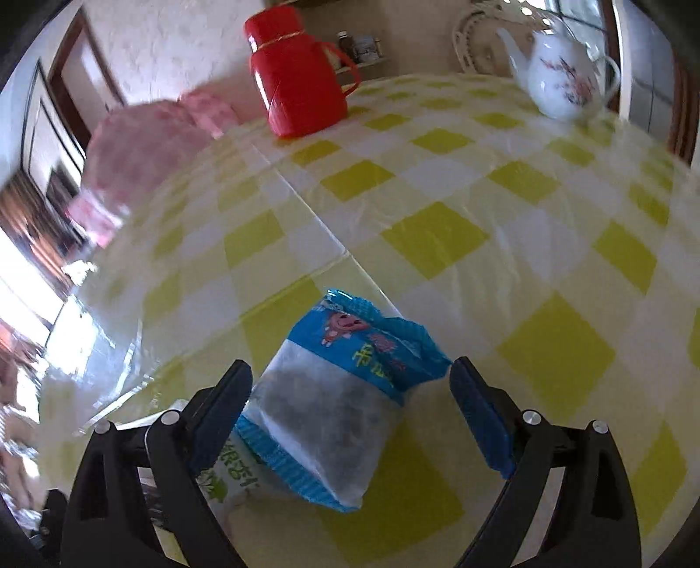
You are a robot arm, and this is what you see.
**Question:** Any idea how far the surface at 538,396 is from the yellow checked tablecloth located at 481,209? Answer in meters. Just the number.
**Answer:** 0.133

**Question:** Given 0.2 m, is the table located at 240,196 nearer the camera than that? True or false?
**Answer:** false

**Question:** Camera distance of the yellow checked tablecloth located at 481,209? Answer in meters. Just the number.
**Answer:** 0.172

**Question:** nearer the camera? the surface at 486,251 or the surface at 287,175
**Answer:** surface at 486,251

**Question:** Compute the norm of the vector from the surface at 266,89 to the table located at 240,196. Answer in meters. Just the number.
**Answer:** 0.196

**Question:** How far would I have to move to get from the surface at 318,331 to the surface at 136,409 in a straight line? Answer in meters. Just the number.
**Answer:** 0.177

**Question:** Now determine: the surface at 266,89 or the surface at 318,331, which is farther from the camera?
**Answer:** surface at 266,89

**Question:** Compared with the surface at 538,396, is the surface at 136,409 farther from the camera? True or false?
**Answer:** true

